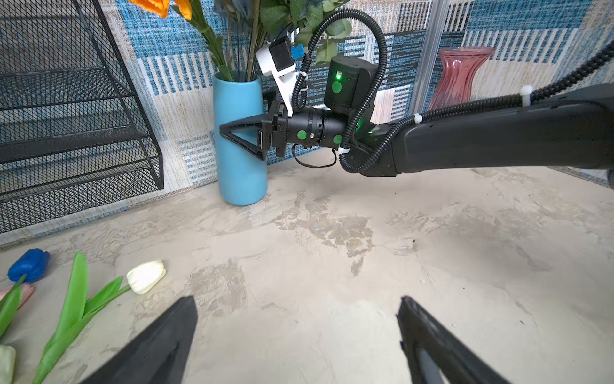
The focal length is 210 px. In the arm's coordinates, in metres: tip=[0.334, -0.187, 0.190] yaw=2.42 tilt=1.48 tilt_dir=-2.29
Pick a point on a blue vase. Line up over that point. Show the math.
Blue vase: at (239, 179)
Where the gripper would land: below the picture
Offset right in the picture ≈ -0.100 m
Offset up in the picture ≈ 0.282 m
Picture right, in the arm's axes = (cos(yaw), sin(yaw)) = (cos(2.42), sin(2.42)) = (-0.751, 0.661)
Picture up, in the arm's axes = (-sin(yaw), cos(yaw)) = (-0.661, -0.751)
Move = offset right * picture right + offset up * picture up = -0.100 * (-0.751, 0.661) + 0.282 * (-0.661, -0.751) = (-0.111, -0.278) m
Target = tip + move = (0.334, -0.187) + (-0.111, -0.278) = (0.223, -0.465) m
Length of the move = sqrt((-0.111)^2 + (-0.278)^2) = 0.299 m
Lined up before moving (within 0.02 m)? 0.299 >= 0.02, so no
